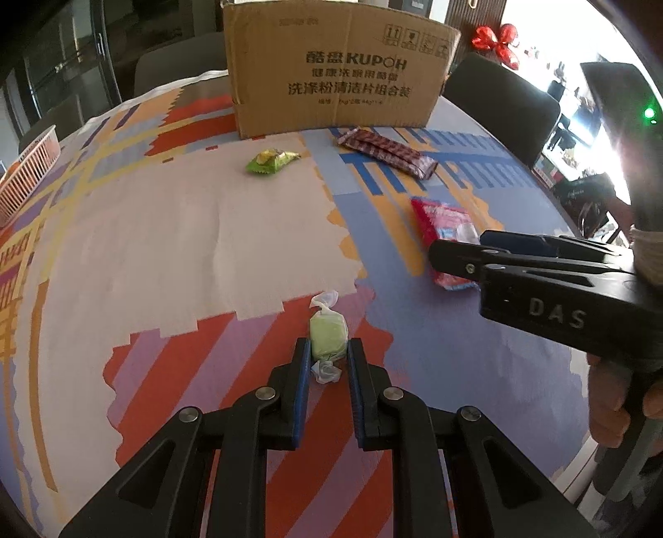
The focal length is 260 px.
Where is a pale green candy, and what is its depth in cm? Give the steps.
Pixel: (327, 327)
Endpoints: (310, 335), (348, 332)
Size in the image = sqrt((348 - 310)^2 + (335 - 332)^2) = 38 px
True size: about 1.9 cm
Depth = focal length * true size / size in the image = 260 * 1.9 / 38 = 13.0 cm
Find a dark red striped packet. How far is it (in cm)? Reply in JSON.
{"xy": [399, 155], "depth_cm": 21.2}
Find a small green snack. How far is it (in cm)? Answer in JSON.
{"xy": [268, 161], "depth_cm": 18.5}
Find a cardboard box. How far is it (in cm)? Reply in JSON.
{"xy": [309, 64], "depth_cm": 16.6}
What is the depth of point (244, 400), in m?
0.069
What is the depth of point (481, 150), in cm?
26.7
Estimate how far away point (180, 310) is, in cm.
13.4
